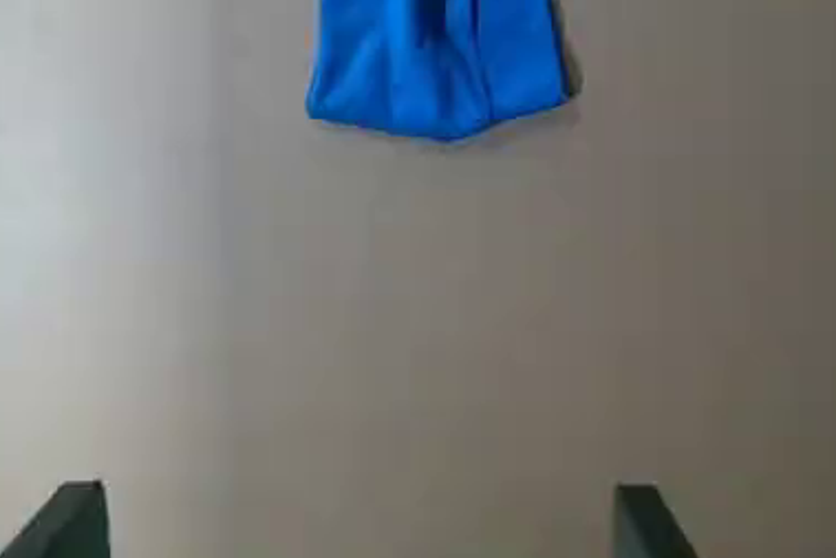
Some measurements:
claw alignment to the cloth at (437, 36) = Right by 0.022 m, up by 0.108 m
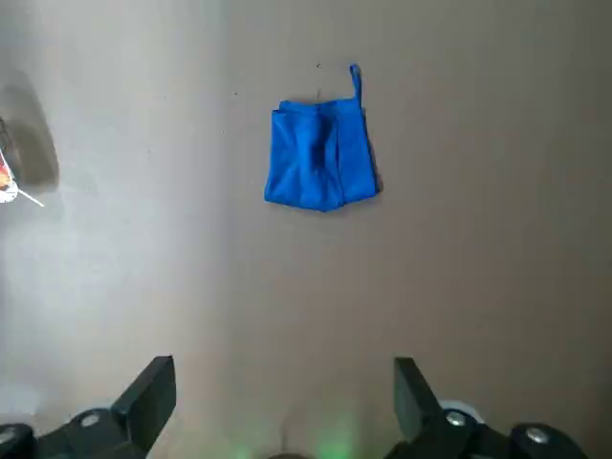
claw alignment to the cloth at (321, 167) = Right by 0.028 m, up by 0.101 m
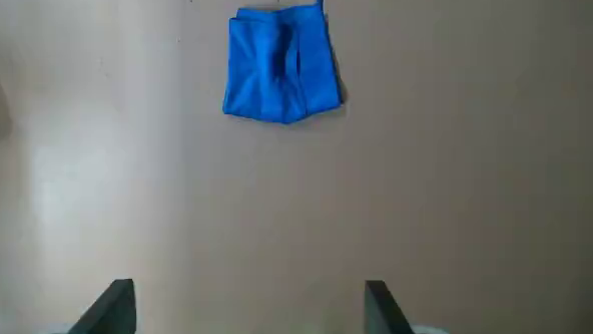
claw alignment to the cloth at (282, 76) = Right by 0.020 m, up by 0.108 m
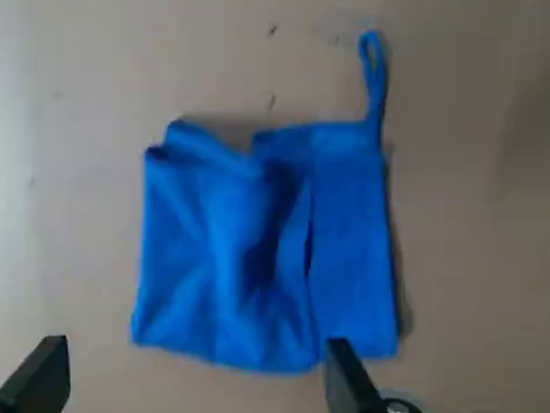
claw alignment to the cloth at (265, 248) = Right by 0.031 m, up by 0.009 m
